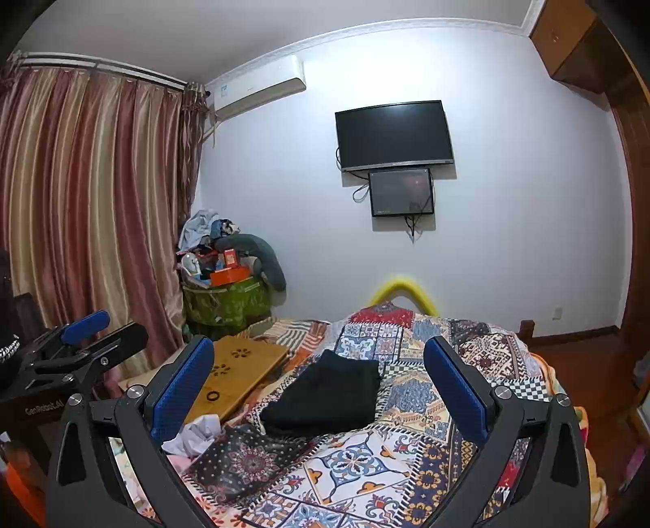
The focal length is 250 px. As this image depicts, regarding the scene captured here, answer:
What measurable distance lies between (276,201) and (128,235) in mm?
1123

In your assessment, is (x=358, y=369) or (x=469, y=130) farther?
(x=469, y=130)

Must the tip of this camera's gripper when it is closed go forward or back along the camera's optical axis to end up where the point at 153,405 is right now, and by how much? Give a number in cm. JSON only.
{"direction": "back", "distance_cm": 6.6}

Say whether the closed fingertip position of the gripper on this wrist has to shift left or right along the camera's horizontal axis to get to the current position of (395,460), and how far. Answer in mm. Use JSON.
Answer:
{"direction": "right", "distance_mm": 127}

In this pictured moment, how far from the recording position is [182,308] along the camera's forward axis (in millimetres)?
1696

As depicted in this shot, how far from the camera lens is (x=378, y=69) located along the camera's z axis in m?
1.33

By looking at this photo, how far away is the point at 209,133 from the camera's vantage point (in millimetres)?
1938

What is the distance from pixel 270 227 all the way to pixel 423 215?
112.1 cm

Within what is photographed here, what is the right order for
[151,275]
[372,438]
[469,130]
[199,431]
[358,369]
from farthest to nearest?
[151,275] → [469,130] → [358,369] → [199,431] → [372,438]

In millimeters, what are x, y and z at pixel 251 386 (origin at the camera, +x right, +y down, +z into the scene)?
(-206, 370, 717)

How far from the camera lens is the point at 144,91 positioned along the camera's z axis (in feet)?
4.25

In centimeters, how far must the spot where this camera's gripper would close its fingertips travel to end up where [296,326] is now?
112.7

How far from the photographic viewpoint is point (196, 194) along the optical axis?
2.07m

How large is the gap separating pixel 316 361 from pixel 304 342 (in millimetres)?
374

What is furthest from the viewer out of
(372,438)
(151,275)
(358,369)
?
(151,275)

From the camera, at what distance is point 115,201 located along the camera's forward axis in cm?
125.5

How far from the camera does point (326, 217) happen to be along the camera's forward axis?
172.3 centimetres

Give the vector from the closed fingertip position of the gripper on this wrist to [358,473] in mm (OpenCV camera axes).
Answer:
(62, 274, 157)

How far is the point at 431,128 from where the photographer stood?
4.157ft

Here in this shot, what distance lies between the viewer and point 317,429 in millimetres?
464

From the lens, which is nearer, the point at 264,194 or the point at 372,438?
the point at 372,438

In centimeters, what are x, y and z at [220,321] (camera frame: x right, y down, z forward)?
(-67.7, 36.1, 165.1)

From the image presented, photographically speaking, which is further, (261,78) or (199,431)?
(261,78)

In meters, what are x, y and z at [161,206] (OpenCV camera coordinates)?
(-1.198, -0.494, 1.635)

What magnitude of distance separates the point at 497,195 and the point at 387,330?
1212 millimetres

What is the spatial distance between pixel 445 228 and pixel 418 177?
0.36 meters

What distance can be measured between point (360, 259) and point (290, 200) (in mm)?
663
